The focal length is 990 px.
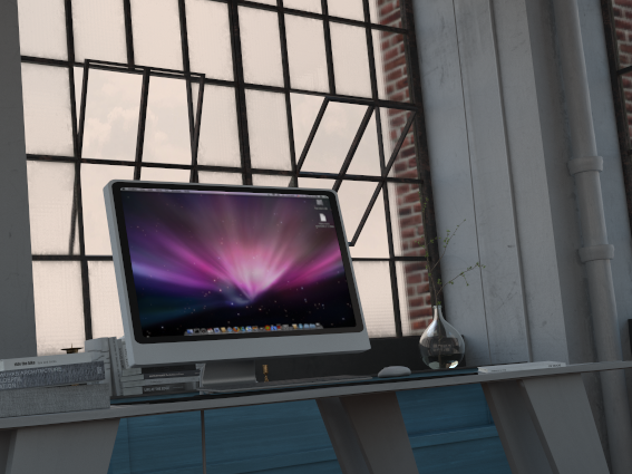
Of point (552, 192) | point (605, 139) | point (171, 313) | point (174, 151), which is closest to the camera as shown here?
point (171, 313)

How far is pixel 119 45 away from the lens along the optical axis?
15.4 feet

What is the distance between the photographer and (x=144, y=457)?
11.9ft

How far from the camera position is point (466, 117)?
18.2 feet

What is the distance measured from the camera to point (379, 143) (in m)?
5.39

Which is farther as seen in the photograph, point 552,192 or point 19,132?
point 552,192

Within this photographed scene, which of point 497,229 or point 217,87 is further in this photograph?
point 497,229

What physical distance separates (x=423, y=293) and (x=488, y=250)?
0.47 m

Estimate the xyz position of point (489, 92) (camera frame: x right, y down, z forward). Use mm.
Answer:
(937, -781, 5411)

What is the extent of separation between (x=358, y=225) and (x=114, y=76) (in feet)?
5.93

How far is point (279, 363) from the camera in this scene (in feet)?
15.6

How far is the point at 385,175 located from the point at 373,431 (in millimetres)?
2496

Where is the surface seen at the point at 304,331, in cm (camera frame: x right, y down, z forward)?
(-3, 25, 262)

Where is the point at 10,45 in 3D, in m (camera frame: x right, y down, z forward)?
(-1.25, -0.79, 4.03)

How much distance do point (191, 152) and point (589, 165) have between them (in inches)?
79.4

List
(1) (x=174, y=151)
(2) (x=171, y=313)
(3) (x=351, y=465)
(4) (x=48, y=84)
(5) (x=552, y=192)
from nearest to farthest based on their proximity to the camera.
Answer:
(2) (x=171, y=313)
(3) (x=351, y=465)
(4) (x=48, y=84)
(1) (x=174, y=151)
(5) (x=552, y=192)

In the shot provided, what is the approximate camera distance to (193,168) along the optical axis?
4.82 metres

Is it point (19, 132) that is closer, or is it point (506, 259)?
point (19, 132)

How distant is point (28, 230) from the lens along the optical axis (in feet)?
12.9

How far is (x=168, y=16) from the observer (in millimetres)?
4901

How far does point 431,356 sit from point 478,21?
1.87 m

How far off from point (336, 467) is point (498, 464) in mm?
976

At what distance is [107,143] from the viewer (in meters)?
4.54
